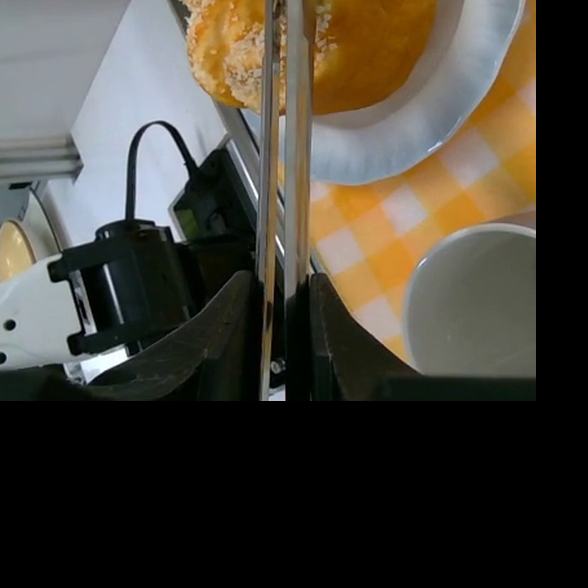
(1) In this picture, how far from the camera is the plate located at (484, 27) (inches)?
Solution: 8.9
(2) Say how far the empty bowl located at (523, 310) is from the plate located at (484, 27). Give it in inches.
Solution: 5.1
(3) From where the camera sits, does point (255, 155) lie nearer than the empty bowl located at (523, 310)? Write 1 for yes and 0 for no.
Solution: 0
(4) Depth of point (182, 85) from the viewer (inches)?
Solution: 18.3
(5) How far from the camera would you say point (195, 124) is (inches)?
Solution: 17.9
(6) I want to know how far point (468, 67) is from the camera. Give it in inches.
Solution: 9.2
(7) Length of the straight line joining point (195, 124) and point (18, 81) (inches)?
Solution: 9.2
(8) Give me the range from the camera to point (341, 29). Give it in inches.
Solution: 8.5
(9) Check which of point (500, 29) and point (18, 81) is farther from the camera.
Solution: point (18, 81)
